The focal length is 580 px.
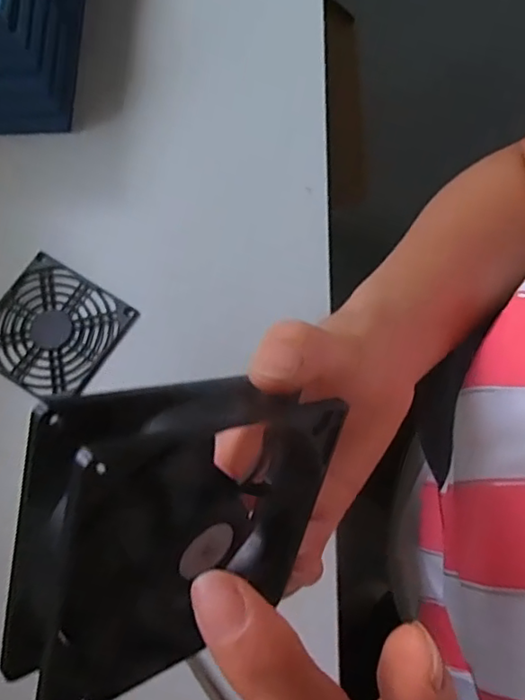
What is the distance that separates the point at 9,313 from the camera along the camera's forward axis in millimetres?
451

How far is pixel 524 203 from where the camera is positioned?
0.352 meters

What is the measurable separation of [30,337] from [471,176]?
32.9cm

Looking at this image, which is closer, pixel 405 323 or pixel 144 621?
pixel 144 621

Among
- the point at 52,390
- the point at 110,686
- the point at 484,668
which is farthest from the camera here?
the point at 52,390

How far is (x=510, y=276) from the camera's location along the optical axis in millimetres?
324

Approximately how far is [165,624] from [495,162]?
0.338 metres

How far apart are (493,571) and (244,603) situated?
0.194 meters

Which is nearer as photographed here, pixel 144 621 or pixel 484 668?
pixel 144 621

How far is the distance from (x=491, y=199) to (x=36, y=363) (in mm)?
331

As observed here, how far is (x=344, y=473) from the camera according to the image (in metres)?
0.257

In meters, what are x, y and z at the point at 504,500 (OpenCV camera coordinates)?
(0.122, 0.076, 0.279)

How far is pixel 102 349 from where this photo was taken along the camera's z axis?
0.437 metres

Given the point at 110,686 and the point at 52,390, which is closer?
the point at 110,686

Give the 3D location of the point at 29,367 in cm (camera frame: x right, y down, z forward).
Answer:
(-16.5, 1.5, 43.7)

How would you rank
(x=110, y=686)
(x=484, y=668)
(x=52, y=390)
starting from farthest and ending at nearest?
(x=52, y=390) → (x=484, y=668) → (x=110, y=686)

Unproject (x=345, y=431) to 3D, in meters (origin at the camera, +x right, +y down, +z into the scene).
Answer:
(0.039, 0.038, 0.263)

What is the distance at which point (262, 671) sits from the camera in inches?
4.78

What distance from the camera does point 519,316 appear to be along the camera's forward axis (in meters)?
0.284

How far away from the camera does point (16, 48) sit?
0.421m

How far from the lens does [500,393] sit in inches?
10.99

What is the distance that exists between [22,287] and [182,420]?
34.2cm

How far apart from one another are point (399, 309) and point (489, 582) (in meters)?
0.142
